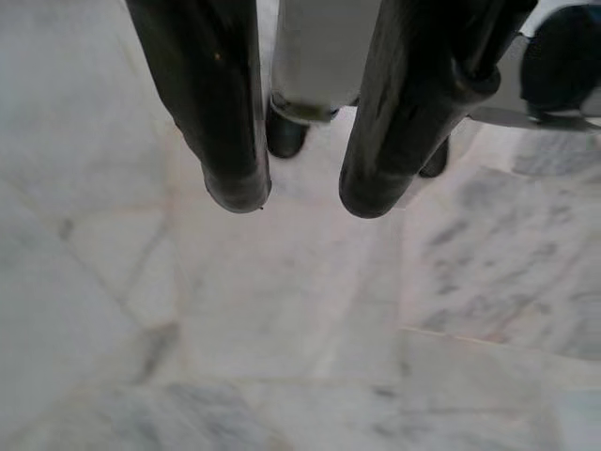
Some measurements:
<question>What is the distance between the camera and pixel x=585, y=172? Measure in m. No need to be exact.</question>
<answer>The camera is 0.70m from pixel x=585, y=172.</answer>
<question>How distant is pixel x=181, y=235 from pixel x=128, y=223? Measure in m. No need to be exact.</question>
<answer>It comes to 0.08m.</answer>
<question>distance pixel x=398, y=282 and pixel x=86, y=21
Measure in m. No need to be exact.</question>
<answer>~0.65m</answer>
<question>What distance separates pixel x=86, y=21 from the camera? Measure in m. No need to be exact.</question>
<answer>Its depth is about 0.55m.</answer>
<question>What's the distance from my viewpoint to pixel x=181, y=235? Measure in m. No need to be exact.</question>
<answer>The camera is 0.61m from pixel x=181, y=235.</answer>
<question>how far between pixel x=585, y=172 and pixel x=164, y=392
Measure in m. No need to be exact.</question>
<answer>0.86m</answer>
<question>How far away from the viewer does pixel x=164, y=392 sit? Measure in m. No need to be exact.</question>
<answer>It's 0.62m away.</answer>
